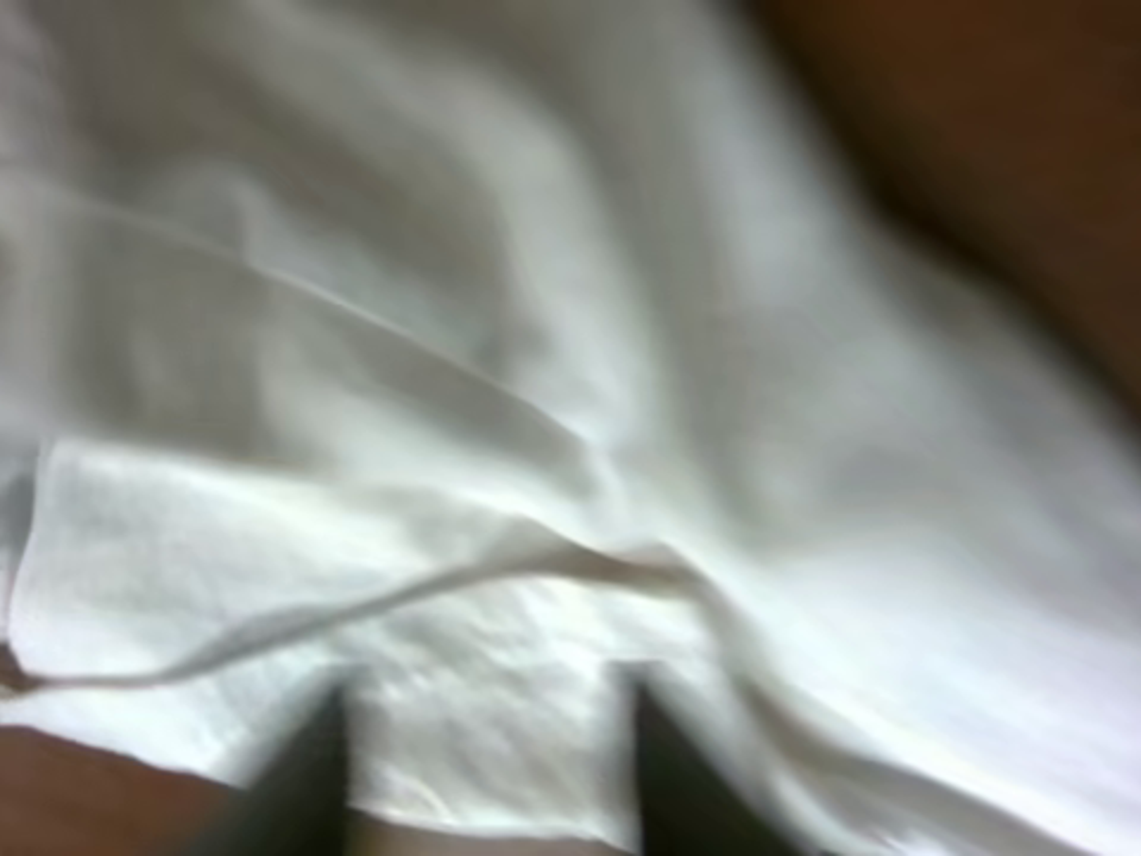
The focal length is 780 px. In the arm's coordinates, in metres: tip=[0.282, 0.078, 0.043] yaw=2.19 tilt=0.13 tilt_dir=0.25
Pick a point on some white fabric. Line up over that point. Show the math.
White fabric: pixel (459, 322)
Where the gripper would land: (507, 445)
Offset right in the image ≈ -0.008 m
Offset up in the image ≈ 0.025 m
Image right, in the arm's axes = (cos(yaw), sin(yaw)) = (cos(2.19), sin(2.19)) = (-0.580, 0.814)
Image up, in the arm's axes = (-sin(yaw), cos(yaw)) = (-0.814, -0.580)
Move = offset right × image right + offset up × image up = -0.008 × (-0.580, 0.814) + 0.025 × (-0.814, -0.580) = (-0.016, -0.021) m
New position = tip + move = (0.282, 0.078) + (-0.016, -0.021) = (0.266, 0.057) m
Length of the move = √((-0.016)² + (-0.021)²) = 0.026 m
Lined up already (within 0.02 m)? 0.026 ≥ 0.02, so no
